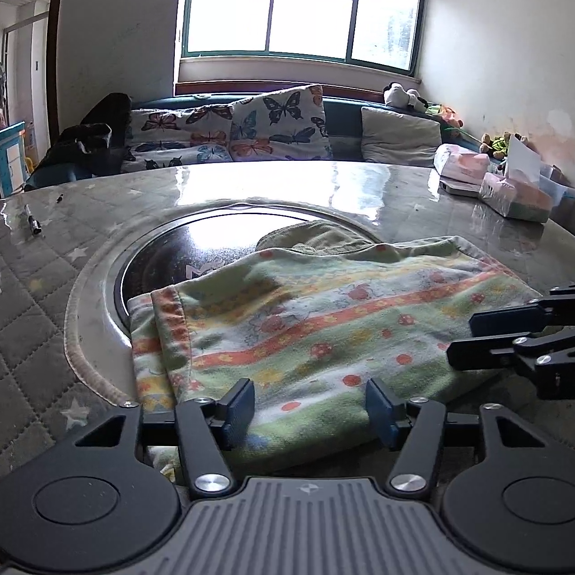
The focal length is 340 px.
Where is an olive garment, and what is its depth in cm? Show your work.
Position in the image: (313, 239)
Edge pixels: (262, 237), (362, 237)
Apparent size = 362 - 262 = 100 px
Physical size ≈ 9.5 cm
Depth = focal length * physical size / apparent size = 340 * 9.5 / 100 = 32.3 cm
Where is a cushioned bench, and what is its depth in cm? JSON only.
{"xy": [227, 137], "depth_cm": 160.9}
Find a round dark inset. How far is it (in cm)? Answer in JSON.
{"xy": [173, 254], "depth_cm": 29.2}
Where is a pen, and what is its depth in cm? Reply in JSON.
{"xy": [33, 221], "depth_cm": 30.7}
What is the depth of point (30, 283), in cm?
23.1
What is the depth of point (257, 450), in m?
0.132
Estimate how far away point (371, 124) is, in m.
1.863
